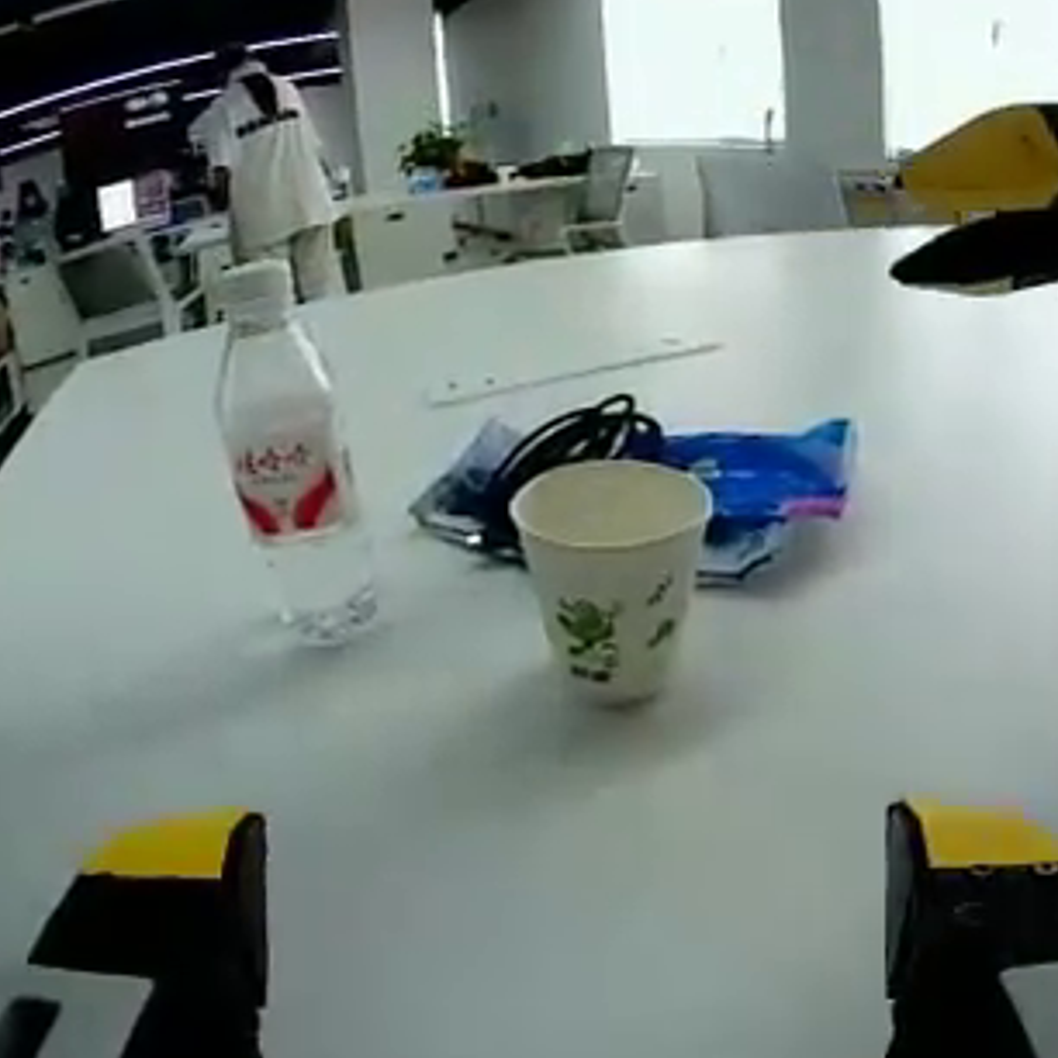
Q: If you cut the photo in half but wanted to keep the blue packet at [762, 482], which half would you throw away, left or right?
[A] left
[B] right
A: A
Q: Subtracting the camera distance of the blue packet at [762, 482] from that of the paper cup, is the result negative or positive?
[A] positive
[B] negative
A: B
